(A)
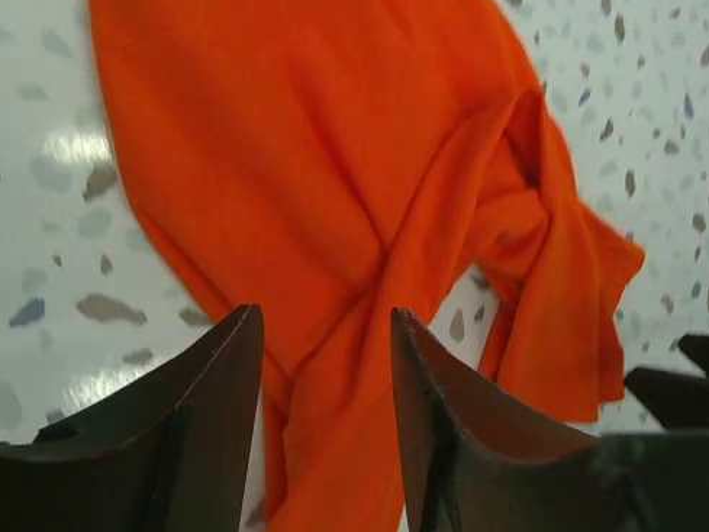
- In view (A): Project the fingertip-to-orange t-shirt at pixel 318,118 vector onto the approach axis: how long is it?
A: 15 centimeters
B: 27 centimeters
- A: 15 centimeters
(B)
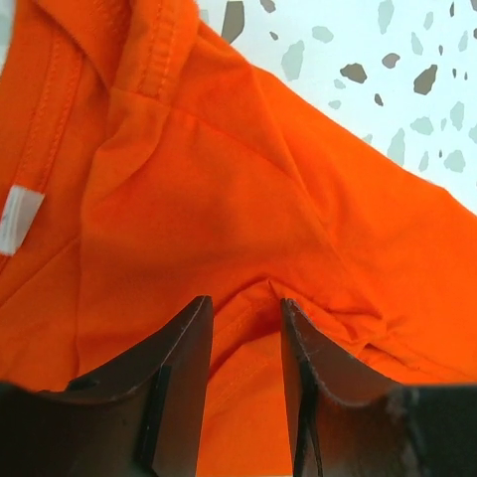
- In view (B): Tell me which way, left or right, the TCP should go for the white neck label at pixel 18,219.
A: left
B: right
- A: left
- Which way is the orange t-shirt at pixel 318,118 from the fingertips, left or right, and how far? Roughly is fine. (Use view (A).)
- Left by 1 centimeter.
